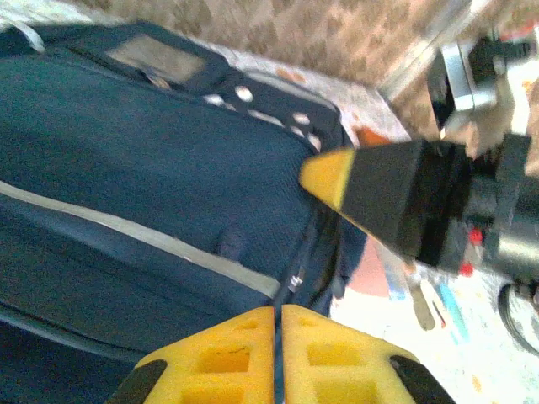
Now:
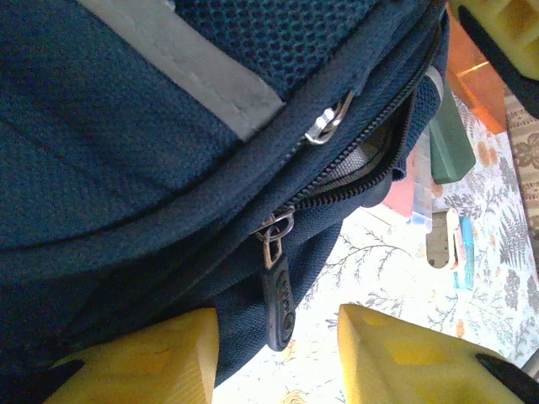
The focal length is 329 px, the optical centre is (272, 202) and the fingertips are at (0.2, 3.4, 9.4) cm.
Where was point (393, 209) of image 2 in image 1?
[373, 295]
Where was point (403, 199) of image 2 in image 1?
[379, 285]
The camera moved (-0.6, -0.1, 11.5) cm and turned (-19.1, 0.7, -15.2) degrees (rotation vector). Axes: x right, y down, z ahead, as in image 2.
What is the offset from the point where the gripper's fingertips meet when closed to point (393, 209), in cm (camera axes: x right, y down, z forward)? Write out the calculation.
In image 1: (373, 295)
Lens distortion: small
With the camera's turn undone = (373, 295) rotated by (19.1, -0.7, 15.2) degrees = (352, 205)
Parallax in x = 352 − 393 = -41 px
Pixels from centre = 352 − 272 = 80 px
Depth = (focal length × move right − pixels from centre × move ahead) / parallax = (329 × (-0.6) − 80 × 11.5) / (-41) = (-197.4 − 920) / (-41) = -1117.4 / (-41) = 27.3 cm
Right of the camera = (x − centre x) × depth / focal length = (393 − 272) × 27.3 / 329 = 10.0 cm
Down from the camera = (y − centre y) × depth / focal length = (209 − 202) × 27.3 / 329 = 0.6 cm
Offset = (right, down, depth) − fingertips = (10.0, 0.6, 27.3) − (0.2, 3.4, 9.4) = (9.8, -2.8, 17.9) cm
Between the fingers? no
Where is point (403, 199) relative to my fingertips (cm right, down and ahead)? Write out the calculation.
In image 1: (379, 285)
Lens distortion: small
With the camera's turn undone = (379, 285) rotated by (19.1, -0.7, 15.2) degrees = (360, 198)
Parallax in x = 360 − 403 = -43 px
Pixels from centre = 360 − 272 = 88 px
Depth = (focal length × move right − pixels from centre × move ahead) / parallax = (329 × (-0.6) − 88 × 11.5) / (-43) = (-197.4 − 1012) / (-43) = -1209.4 / (-43) = 28.1 cm
Right of the camera = (x − centre x) × depth / focal length = (403 − 272) × 28.1 / 329 = 11.2 cm
Down from the camera = (y − centre y) × depth / focal length = (199 − 202) × 28.1 / 329 = -0.3 cm
Offset = (right, down, depth) − fingertips = (11.2, -0.3, 28.1) − (0.2, 3.4, 9.4) = (11.0, -3.7, 18.7) cm
Between the fingers? no
